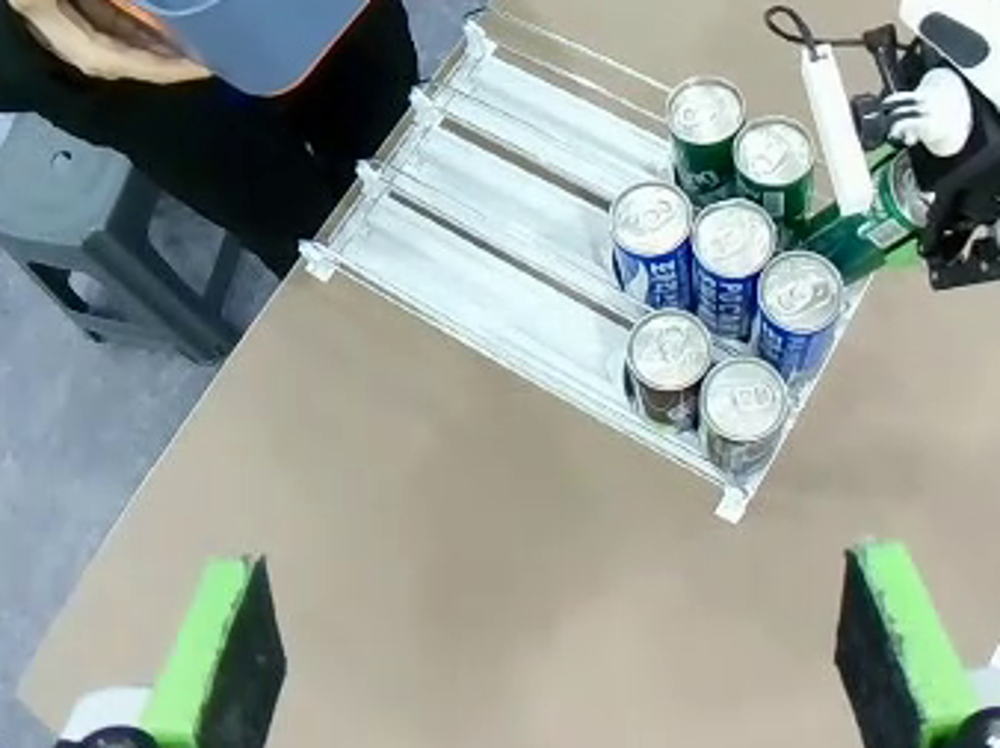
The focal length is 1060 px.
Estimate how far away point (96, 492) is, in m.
1.69
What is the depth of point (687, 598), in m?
0.69
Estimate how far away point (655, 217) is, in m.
0.65
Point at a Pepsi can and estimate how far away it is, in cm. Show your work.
Location: (652, 217)
Opposite edges: (613, 246), (687, 246)
Size in the image = 687 - 613 = 74 px
Real size: about 4.5 cm
Depth = focal length * real size / size in the image = 1060 * 4.5 / 74 = 64.5 cm
